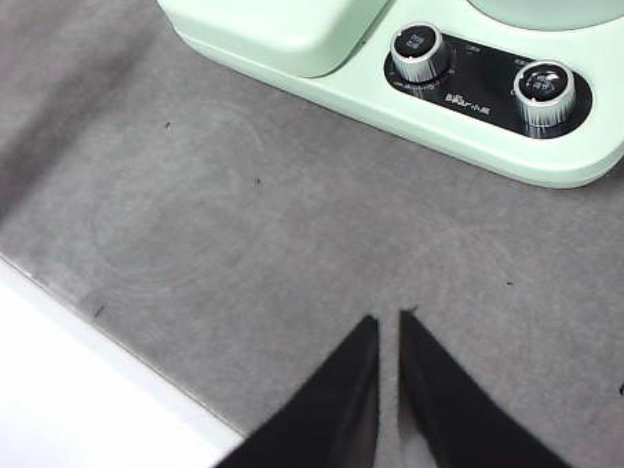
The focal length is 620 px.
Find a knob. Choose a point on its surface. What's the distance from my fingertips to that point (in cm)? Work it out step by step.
Where the fingertips would meet: at (390, 335), depth ≈ 12.3 cm
Knob: at (419, 51), depth ≈ 38.2 cm
Forward = object depth - fingertip depth = 38.2 - 12.3 = 25.9 cm
Right of the fingertips ≈ 2.0 cm
Down from the fingertips ≈ -11.3 cm
Straight-line distance = sqrt(forward^2 + right^2 + down^2) = sqrt(25.9^2 + 2.0^2 + (-11.3)^2) = 28.3 cm
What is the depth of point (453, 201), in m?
0.409
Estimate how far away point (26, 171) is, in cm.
53.2
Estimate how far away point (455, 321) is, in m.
0.371
